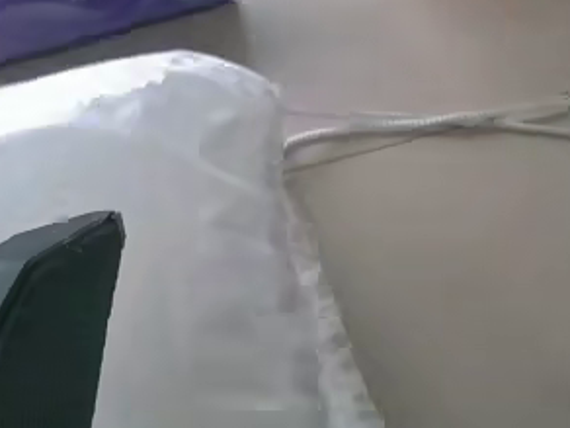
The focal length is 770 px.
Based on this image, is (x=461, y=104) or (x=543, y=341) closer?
(x=543, y=341)

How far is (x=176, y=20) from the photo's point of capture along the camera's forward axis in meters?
0.315

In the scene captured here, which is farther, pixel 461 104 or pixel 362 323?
pixel 461 104

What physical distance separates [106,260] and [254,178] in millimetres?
114

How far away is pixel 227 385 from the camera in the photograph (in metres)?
0.154

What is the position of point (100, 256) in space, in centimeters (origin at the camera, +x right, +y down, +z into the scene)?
(-2.2, 0.5, 9.4)

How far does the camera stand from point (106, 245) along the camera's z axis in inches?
3.78

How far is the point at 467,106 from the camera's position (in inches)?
9.27

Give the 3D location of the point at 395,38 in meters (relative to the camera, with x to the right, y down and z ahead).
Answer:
(0.041, -0.066, 0.286)

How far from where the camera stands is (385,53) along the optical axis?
0.900 feet

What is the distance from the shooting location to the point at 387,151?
219mm

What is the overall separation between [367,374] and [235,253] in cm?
4.8

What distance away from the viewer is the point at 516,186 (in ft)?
0.661

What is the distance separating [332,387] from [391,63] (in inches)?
5.77

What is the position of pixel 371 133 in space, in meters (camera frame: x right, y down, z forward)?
(0.026, -0.024, 0.227)

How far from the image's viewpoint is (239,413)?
14.8cm

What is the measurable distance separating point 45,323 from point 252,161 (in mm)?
140

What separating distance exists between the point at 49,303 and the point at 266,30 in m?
0.240

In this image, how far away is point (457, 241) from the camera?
0.612 ft

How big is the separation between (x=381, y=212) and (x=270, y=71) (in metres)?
0.094
